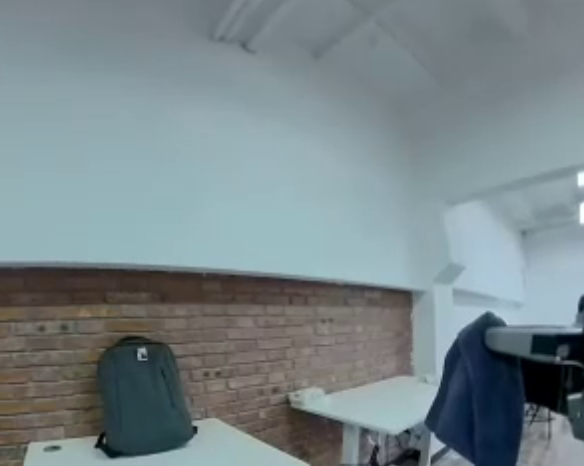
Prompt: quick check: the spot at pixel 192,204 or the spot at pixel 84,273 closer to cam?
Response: The spot at pixel 84,273, I think.

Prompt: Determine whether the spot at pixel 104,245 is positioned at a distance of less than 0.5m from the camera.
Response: no

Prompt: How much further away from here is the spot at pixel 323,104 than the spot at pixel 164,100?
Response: Roughly 0.81m farther from the camera.

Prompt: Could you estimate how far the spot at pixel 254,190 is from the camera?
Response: 1.45m from the camera.

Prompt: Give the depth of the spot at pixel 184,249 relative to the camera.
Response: 1.12m, roughly.

